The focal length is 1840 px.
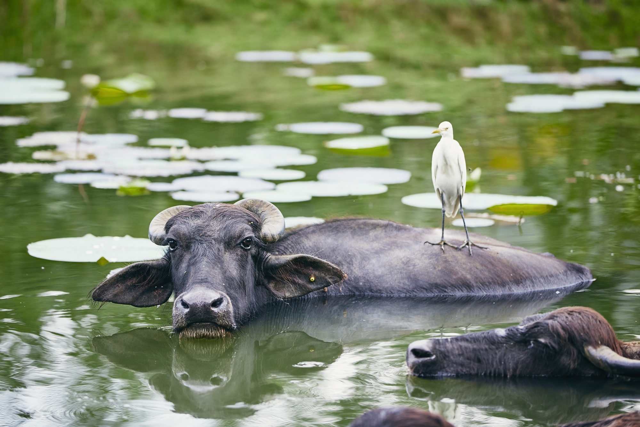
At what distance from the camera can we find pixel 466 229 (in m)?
11.5

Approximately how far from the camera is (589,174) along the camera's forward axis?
1814 cm

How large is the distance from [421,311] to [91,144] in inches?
401

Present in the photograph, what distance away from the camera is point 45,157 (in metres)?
19.1

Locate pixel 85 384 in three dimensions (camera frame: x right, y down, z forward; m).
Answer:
(-1.11, 0.81, 8.72)

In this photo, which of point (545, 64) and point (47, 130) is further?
point (545, 64)

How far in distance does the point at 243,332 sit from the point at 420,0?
36777 mm

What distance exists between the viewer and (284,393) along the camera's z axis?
852 centimetres

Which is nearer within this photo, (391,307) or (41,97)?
(391,307)

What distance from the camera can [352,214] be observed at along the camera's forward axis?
14.7 metres

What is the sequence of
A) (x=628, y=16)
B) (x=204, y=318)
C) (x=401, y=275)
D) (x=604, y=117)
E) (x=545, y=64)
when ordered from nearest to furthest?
(x=204, y=318) < (x=401, y=275) < (x=604, y=117) < (x=545, y=64) < (x=628, y=16)

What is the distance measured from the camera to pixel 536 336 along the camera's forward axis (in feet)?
28.0

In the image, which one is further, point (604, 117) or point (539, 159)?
point (604, 117)

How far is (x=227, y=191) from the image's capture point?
16328mm

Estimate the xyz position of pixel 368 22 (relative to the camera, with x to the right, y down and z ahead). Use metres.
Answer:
(1.20, -4.69, 45.31)

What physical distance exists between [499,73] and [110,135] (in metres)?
12.6

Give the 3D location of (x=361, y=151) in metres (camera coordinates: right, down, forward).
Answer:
(0.44, -0.67, 19.73)

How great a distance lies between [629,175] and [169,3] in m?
30.5

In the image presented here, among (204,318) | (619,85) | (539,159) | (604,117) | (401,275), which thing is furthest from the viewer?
(619,85)

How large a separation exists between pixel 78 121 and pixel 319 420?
54.3 feet

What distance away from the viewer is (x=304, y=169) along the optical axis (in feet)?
60.8

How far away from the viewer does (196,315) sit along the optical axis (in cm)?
976

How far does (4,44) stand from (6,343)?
98.6 ft
